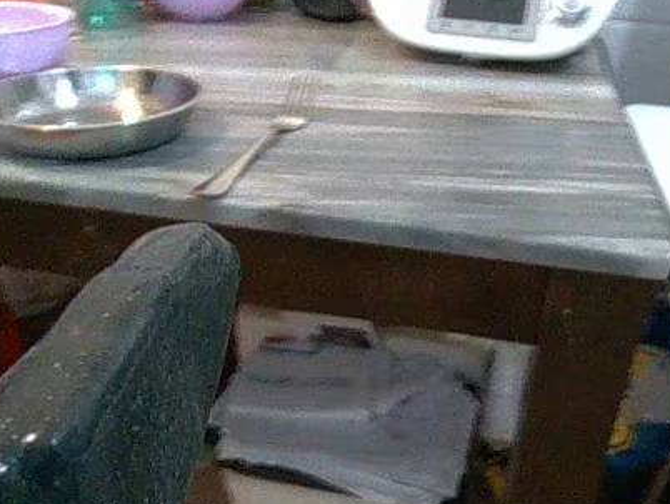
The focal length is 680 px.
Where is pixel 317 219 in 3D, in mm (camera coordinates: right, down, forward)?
(-9, -18, 383)

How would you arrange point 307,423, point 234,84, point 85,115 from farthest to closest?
1. point 307,423
2. point 234,84
3. point 85,115

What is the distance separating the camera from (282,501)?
861 mm

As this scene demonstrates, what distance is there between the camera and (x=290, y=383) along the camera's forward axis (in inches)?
35.52

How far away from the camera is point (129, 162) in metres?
0.442

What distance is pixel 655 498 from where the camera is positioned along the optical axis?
32.70 inches

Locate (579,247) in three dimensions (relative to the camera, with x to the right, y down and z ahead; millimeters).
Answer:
(129, -2, 349)

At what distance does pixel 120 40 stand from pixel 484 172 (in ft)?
1.586

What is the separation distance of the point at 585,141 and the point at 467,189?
0.142 meters

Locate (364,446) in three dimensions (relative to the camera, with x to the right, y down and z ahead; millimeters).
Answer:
(36, 234, 820)

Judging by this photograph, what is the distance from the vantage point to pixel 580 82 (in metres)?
0.644

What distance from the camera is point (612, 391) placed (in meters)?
0.405

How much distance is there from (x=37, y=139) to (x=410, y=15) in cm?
40.8

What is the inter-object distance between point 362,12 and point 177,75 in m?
0.443

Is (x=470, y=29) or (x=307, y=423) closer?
(x=470, y=29)

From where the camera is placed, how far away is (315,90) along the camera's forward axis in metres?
0.592

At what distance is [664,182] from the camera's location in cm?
43.3

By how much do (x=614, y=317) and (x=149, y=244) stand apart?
1.128 ft

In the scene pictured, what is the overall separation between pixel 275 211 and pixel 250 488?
0.578 meters

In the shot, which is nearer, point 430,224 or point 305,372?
point 430,224

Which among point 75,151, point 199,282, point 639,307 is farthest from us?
point 75,151

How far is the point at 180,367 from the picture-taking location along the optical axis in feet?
0.258

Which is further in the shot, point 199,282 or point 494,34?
point 494,34
